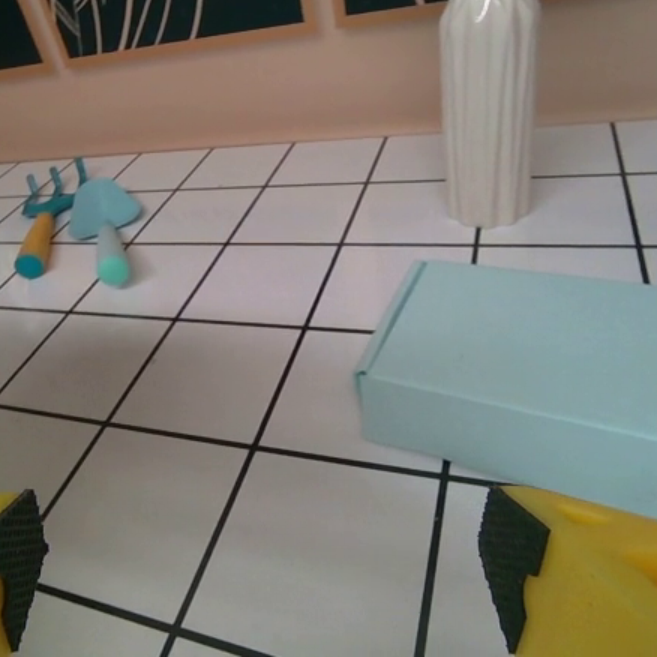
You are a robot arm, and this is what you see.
The light-blue cardboard box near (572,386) is positioned to the gripper's right.
Measured along the approach axis, the fingertips are short of the light-blue cardboard box by 14.5 cm.
